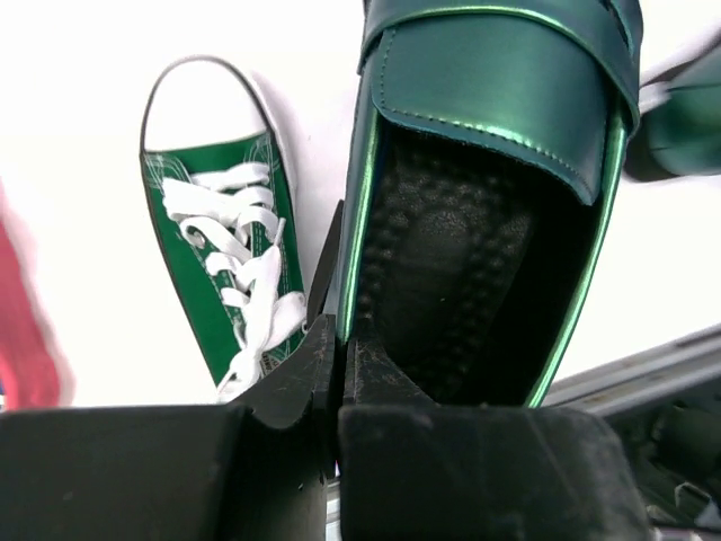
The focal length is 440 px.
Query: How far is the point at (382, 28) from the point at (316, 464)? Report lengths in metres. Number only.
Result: 0.101
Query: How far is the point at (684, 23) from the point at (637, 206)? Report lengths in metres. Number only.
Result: 0.152
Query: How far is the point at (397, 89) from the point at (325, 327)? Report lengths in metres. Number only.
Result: 0.066
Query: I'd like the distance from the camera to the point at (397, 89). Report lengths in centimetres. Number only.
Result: 10.3
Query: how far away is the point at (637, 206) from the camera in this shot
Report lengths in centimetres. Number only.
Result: 36.6
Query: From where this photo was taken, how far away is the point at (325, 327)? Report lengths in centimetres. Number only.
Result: 12.8
